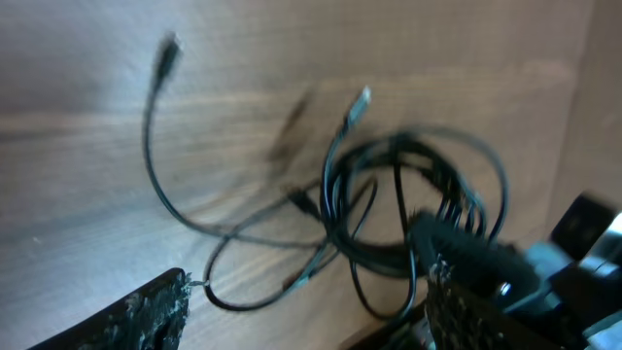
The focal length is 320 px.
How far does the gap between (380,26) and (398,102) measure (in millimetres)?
89

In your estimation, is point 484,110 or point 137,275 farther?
point 484,110

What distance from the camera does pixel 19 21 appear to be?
0.18 meters

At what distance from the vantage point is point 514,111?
541 millimetres

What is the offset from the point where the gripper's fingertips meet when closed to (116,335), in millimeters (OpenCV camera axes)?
(-38, -2, -34)

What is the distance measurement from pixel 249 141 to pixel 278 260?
0.436 ft

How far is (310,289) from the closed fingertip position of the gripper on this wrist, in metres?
0.30

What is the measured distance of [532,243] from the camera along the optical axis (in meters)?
0.76

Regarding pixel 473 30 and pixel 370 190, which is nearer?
pixel 370 190

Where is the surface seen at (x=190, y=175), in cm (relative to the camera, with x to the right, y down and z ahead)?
(-10.0, 0.0, 26.1)

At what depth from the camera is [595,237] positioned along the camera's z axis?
187 millimetres

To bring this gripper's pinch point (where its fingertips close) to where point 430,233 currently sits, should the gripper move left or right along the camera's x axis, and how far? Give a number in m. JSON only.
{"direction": "right", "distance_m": 0.078}

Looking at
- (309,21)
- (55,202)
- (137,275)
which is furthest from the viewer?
(309,21)

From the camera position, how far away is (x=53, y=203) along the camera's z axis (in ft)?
0.70

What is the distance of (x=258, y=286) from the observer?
1.081 feet

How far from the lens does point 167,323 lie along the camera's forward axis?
0.08 meters

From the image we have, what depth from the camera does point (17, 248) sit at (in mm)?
209

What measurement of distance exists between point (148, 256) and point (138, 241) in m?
0.02

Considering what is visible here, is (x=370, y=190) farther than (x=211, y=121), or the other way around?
(x=370, y=190)

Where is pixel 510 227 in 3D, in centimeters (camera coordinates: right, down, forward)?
(41.7, 11.0, 65.7)

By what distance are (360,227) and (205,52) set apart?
0.856 feet

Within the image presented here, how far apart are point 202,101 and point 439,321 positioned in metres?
0.23

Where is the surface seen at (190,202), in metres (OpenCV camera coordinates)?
(-0.103, 0.023, 0.267)

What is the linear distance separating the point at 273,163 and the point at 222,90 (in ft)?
0.27

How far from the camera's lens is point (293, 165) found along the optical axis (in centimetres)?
31.5

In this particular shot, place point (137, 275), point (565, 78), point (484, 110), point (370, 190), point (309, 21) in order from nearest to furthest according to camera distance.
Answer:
point (137, 275) → point (309, 21) → point (370, 190) → point (484, 110) → point (565, 78)

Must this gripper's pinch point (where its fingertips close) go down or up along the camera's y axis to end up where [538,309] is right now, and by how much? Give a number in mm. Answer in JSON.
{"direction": "down", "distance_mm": 45}
